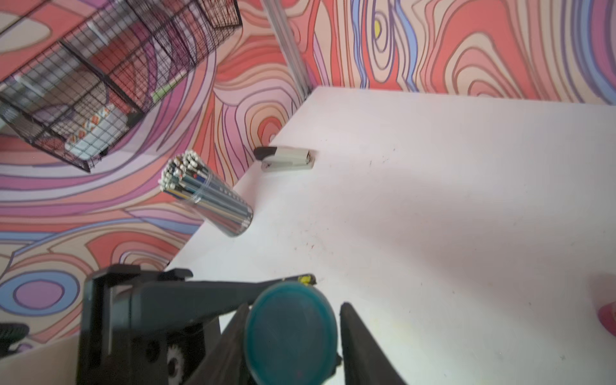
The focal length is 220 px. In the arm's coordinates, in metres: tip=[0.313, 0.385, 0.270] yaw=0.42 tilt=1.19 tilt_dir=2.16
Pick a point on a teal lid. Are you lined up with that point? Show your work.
Teal lid: pixel (289, 333)
Where the gripper would land, going straight down: (299, 315)
Error right in the picture ~ 0.004 m
Error up in the picture ~ -0.009 m
Picture right, in the arm's axes = (cos(yaw), sin(yaw)) = (cos(0.42), sin(0.42)) = (0.913, 0.408)
Picture up, in the arm's axes = (-sin(yaw), cos(yaw)) = (-0.408, 0.913)
Move = error right * picture right + error up * picture up = 0.004 * (0.913, 0.408) + (-0.009) * (-0.408, 0.913) = (0.007, -0.007) m
New position = tip + move = (0.313, 0.385) + (0.007, -0.007) = (0.320, 0.378) m
Length of the move = sqrt(0.007**2 + (-0.007)**2) = 0.010 m
Lined up (within 0.02 m)? 0.010 < 0.02, so yes
